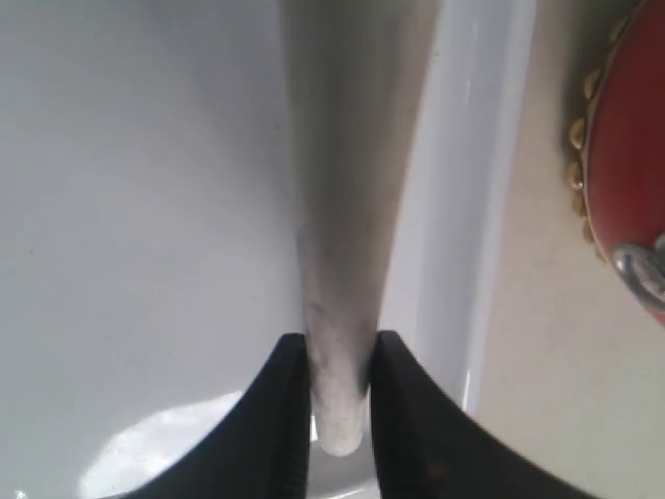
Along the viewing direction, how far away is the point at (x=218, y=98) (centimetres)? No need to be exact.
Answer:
12 centimetres
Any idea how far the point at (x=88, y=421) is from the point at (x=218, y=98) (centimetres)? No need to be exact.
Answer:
9 centimetres
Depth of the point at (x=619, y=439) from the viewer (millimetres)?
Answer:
243 millimetres
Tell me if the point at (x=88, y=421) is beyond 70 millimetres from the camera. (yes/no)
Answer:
yes
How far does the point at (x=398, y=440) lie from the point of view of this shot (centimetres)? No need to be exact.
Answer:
8 centimetres
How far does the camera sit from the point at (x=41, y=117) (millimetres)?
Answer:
107 millimetres
